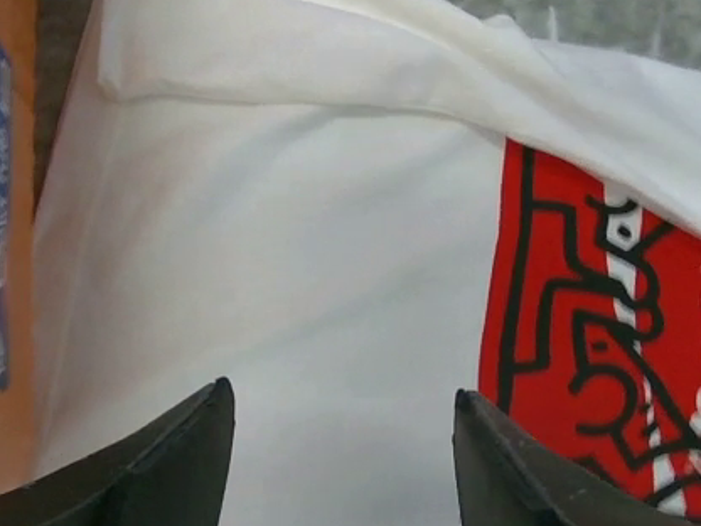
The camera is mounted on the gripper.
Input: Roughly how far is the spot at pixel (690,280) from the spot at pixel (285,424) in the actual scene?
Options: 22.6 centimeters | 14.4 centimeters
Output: 22.6 centimeters
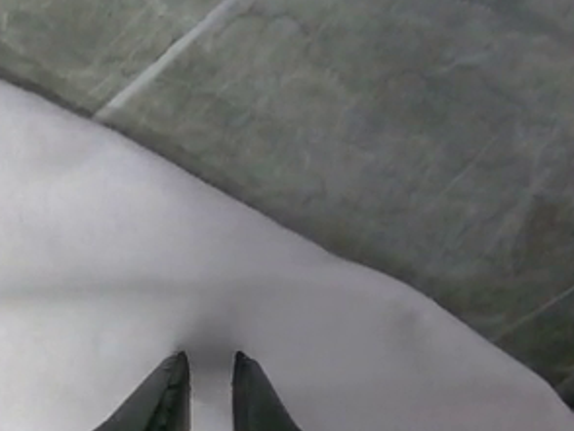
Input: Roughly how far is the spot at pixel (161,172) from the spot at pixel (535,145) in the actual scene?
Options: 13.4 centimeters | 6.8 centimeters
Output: 6.8 centimeters
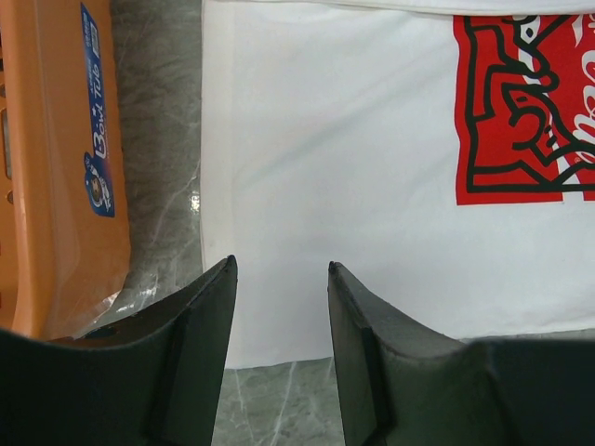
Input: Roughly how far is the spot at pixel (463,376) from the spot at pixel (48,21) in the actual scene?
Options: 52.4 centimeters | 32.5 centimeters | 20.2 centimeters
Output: 20.2 centimeters
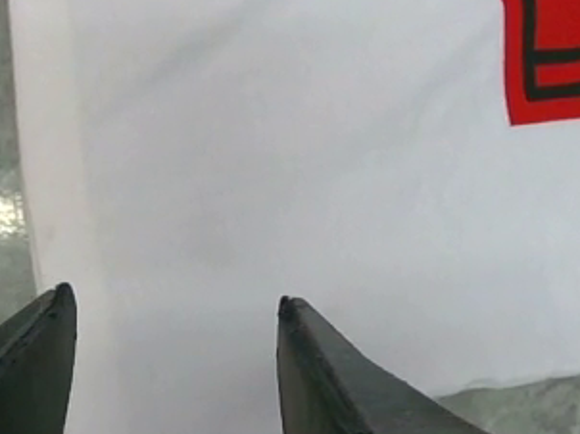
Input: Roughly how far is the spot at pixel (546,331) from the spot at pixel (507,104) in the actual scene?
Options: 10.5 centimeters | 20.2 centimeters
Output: 10.5 centimeters
